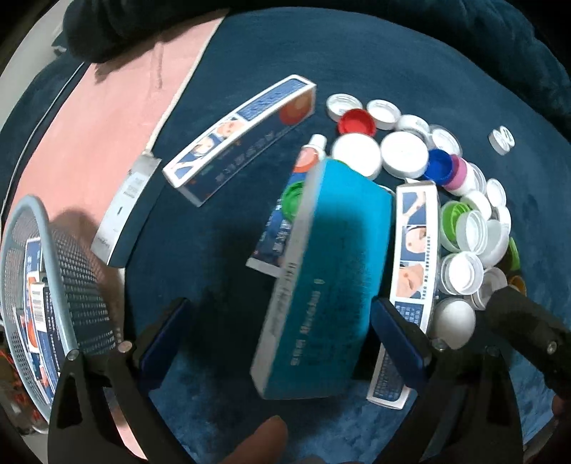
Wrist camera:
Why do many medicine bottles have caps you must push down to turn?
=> It makes them harder for young children to open.
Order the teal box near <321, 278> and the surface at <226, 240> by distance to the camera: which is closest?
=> the teal box near <321, 278>
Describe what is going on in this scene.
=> A black gripper is held over a cloth-covered surface with several boxes, a squeeze tube and a pile of small bottle caps on it. One large box lies between the gripper's jaws, and a basket stands off to the left.
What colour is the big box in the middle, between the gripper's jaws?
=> Teal, with a paler side
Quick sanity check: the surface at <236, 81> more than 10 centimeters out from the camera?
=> yes
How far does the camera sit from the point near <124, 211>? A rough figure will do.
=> roughly 13 centimeters
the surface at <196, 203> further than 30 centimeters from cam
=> no
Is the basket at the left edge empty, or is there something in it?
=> It has some small printed boxes in it.
